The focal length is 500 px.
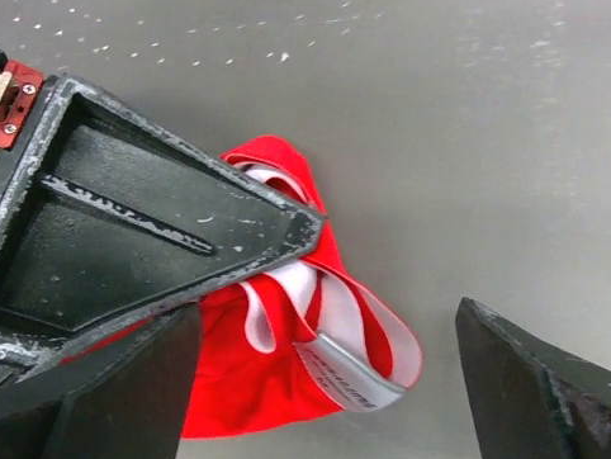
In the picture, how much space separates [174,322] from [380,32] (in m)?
0.118

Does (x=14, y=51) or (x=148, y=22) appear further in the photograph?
(x=14, y=51)

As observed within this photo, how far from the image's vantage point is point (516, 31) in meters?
0.158

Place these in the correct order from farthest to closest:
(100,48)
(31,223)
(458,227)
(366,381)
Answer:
(100,48), (458,227), (366,381), (31,223)

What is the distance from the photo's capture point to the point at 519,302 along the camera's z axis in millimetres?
162

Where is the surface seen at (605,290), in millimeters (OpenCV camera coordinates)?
(96, 20, 153)

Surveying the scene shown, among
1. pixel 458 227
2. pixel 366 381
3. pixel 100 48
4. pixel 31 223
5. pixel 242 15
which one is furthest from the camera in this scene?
pixel 100 48

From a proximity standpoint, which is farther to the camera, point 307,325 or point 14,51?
point 14,51

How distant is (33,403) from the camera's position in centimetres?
7.4

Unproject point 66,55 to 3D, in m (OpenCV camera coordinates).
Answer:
(-0.101, -0.073, 0.215)

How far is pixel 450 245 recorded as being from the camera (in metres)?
0.168

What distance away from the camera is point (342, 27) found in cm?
17.6

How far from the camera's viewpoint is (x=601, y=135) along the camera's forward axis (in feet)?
0.497

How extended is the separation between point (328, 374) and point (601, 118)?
0.117 m

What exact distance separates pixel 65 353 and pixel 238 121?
0.348ft

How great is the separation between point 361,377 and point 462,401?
48 millimetres

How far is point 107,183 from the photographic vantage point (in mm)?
127

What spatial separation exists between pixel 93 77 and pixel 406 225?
0.143 metres

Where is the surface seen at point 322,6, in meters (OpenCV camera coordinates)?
(0.006, -0.079, 0.178)

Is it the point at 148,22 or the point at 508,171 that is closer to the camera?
the point at 508,171

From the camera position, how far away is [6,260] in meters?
0.116

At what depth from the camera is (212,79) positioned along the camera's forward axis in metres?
0.193

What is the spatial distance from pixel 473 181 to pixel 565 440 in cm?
10.1
